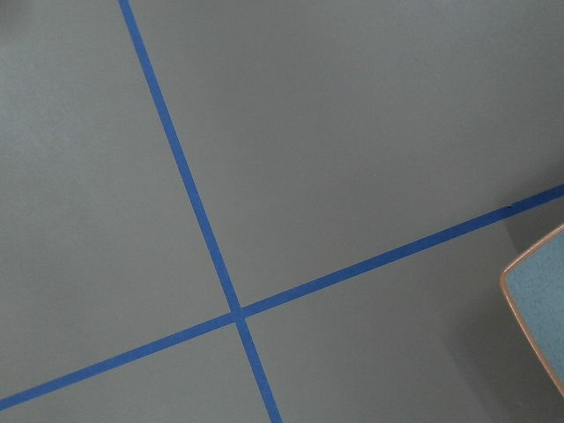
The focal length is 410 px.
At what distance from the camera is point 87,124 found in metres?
0.416

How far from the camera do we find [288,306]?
0.384 m

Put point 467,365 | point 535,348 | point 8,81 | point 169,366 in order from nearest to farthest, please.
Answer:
1. point 535,348
2. point 467,365
3. point 169,366
4. point 8,81

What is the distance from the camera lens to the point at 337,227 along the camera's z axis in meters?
0.384

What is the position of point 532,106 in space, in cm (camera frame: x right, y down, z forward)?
(22.9, -9.8, 37.3)

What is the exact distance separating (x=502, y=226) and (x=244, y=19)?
31.5cm

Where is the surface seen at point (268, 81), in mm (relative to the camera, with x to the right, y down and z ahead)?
(-13, -129, 400)

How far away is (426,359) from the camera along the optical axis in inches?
14.52

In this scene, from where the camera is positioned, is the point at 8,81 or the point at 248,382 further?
the point at 8,81

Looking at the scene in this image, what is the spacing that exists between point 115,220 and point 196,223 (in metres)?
0.084

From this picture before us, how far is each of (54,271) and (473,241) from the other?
1.329ft

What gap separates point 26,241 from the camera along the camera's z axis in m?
0.414

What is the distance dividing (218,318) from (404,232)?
19.3 cm

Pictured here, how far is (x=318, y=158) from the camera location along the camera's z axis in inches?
15.35

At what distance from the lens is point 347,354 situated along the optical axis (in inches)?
14.80

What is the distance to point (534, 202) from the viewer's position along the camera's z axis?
36.8 centimetres

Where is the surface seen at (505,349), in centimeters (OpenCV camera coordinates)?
(19.8, 12.1, 36.2)

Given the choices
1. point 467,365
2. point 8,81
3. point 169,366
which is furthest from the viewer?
point 8,81

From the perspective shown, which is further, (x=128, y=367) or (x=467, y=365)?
(x=128, y=367)

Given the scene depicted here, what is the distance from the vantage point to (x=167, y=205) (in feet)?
1.318

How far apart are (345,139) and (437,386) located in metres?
0.240

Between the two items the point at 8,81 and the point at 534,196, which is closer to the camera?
the point at 534,196

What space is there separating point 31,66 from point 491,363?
53.7 cm
